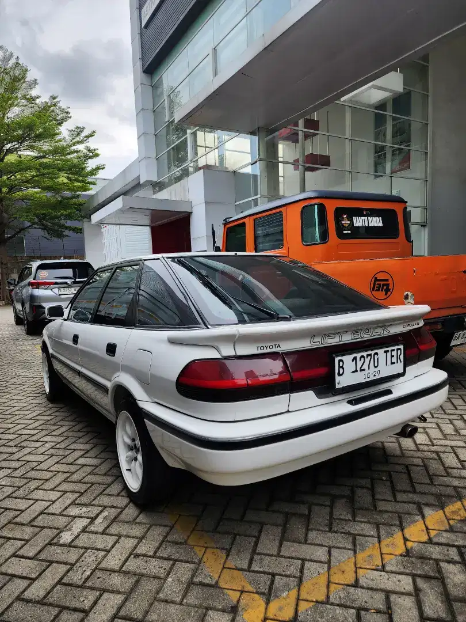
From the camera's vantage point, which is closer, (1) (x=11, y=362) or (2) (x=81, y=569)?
(2) (x=81, y=569)

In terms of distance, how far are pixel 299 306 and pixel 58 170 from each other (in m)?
23.6

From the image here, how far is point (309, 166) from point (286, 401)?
12.2m

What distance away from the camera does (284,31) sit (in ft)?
24.4

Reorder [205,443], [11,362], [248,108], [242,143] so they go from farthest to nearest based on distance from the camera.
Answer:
[242,143] > [248,108] > [11,362] > [205,443]

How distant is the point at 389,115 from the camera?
1423 cm

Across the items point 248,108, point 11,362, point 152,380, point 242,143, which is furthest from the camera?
point 242,143

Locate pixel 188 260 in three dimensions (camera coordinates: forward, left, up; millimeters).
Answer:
(2664, 284, 325)

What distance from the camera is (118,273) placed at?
3152mm

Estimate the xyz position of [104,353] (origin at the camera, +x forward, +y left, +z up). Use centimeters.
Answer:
(278, 87, -29)

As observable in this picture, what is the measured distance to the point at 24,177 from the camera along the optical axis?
21828mm

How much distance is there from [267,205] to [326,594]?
4.74 meters

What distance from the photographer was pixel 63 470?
2.96m

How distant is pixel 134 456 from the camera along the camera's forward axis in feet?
8.27

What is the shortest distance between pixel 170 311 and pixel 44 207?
2427cm

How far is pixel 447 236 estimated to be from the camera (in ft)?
49.0

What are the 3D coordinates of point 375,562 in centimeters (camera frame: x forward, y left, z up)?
(191, -66, -116)

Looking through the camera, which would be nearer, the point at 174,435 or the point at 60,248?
the point at 174,435

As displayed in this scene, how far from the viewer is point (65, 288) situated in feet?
30.7

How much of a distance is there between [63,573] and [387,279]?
3316mm

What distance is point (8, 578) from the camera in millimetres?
1924

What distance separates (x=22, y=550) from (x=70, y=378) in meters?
1.73

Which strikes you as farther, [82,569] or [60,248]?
[60,248]
